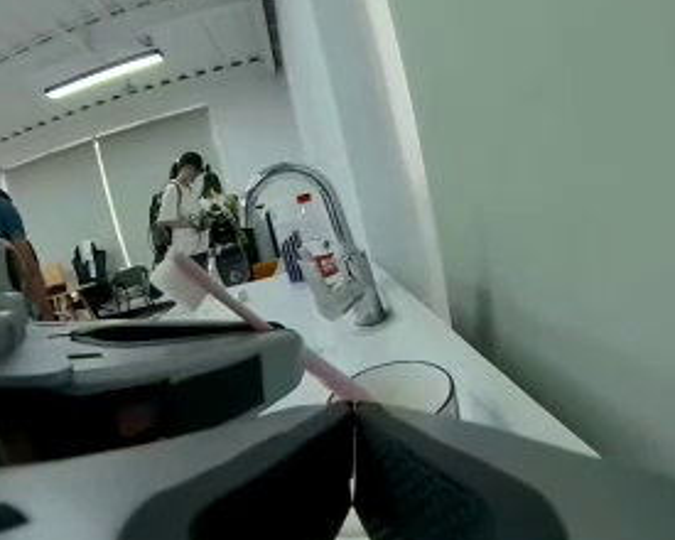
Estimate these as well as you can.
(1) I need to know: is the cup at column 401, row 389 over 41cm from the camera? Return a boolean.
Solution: false
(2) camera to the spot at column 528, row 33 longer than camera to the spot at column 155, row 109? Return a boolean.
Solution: false
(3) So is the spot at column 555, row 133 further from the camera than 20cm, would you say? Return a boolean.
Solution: true
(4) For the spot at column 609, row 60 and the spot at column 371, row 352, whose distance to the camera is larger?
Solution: the spot at column 371, row 352
